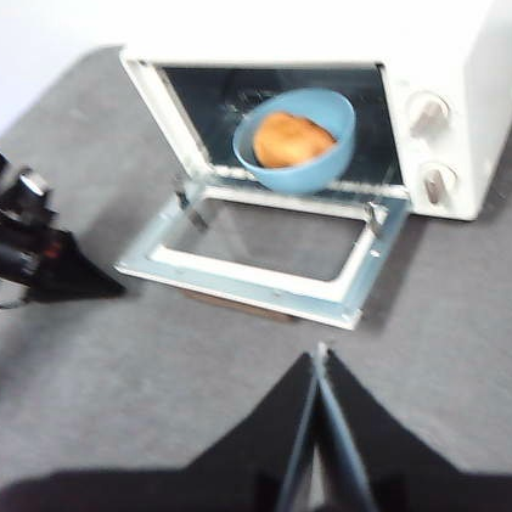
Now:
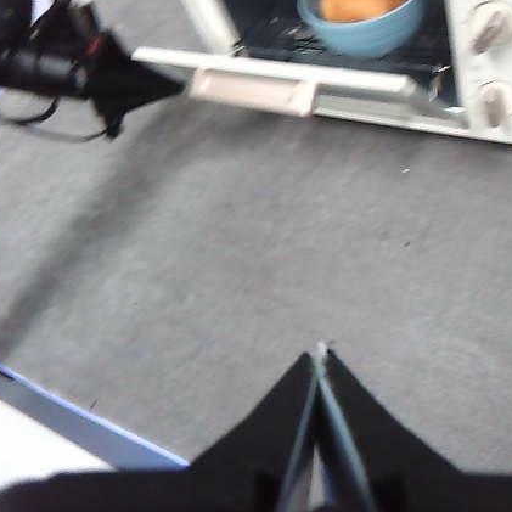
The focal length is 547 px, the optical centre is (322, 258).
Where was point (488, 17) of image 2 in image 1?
[423, 106]
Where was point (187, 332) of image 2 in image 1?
[145, 421]
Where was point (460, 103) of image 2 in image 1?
[403, 184]
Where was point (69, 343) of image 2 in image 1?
[20, 440]
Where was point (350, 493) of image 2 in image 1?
on the gripper
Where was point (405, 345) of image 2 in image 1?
hidden
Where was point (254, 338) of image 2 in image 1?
[214, 423]
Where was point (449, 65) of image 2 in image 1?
[390, 149]
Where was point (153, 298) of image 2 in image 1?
[109, 387]
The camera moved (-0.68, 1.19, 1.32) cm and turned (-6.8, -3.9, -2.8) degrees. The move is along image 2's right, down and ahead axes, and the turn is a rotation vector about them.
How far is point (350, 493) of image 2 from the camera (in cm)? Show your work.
Same point in image 1: it moves with the camera, so can't triangulate
Depth by eye ≈ 8.7 cm
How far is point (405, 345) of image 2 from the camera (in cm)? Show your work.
Same point in image 1: hidden, so can't triangulate
Depth by eye ≈ 45.9 cm
